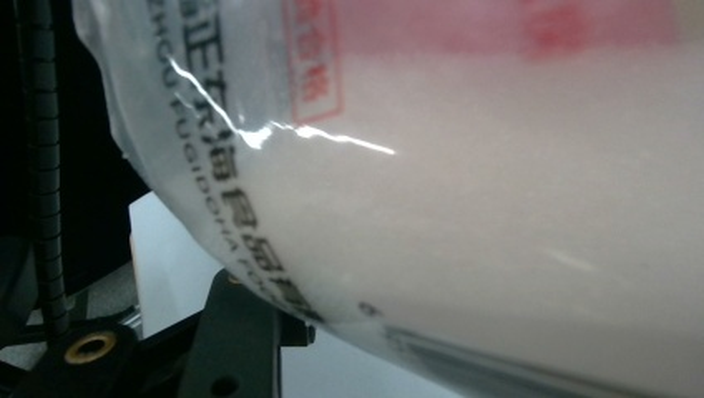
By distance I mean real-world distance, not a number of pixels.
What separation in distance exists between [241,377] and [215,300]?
0.071ft

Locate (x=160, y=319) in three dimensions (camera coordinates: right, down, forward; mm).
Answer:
(-129, 82, 243)

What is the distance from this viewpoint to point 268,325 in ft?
0.24

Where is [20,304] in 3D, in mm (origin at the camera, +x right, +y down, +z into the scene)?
(-166, 53, 181)

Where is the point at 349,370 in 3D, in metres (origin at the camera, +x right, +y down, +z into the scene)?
(-0.001, 0.087, 0.181)

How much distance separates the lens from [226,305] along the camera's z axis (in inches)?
3.00

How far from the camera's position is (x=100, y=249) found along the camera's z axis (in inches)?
46.36

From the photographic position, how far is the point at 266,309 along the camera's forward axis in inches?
3.05

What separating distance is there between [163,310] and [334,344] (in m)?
0.13

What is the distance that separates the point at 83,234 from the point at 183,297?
1128 millimetres

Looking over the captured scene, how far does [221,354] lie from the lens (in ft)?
0.21

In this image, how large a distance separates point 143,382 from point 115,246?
1359mm

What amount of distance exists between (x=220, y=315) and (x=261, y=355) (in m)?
0.01

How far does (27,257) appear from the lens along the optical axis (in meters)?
0.20

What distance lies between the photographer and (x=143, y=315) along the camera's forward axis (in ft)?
0.82

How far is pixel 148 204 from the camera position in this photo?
13.47 inches

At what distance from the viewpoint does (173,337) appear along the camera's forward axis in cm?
7.5
